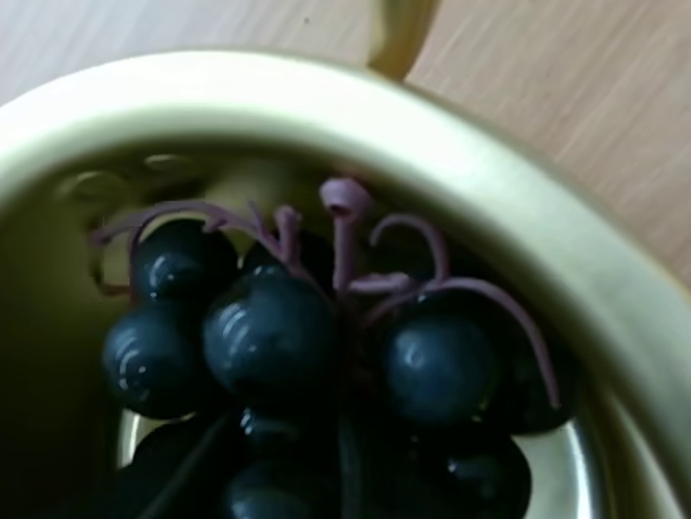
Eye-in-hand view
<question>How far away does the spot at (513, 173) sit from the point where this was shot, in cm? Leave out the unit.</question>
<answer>6.3</answer>
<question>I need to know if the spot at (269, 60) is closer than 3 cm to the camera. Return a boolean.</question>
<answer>false</answer>
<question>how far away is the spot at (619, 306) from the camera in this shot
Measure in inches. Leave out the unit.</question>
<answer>2.3</answer>
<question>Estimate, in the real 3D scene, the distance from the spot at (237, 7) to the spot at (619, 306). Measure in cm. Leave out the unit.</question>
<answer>13.6</answer>
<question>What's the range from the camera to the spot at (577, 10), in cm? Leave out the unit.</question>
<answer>13.0</answer>
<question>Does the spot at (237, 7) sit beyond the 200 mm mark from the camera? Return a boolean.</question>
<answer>false</answer>
